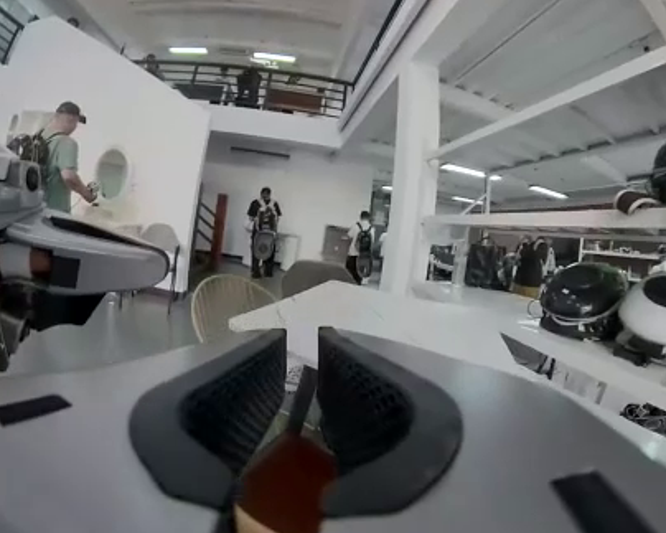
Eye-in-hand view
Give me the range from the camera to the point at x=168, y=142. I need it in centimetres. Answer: 196.5 cm.
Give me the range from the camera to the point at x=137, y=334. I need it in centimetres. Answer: 151.8 cm.
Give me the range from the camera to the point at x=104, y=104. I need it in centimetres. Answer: 155.2 cm.
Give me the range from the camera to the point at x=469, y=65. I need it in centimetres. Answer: 160.3 cm.
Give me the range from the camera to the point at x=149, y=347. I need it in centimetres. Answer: 142.9 cm.
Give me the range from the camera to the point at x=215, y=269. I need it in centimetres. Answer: 371.7 cm.
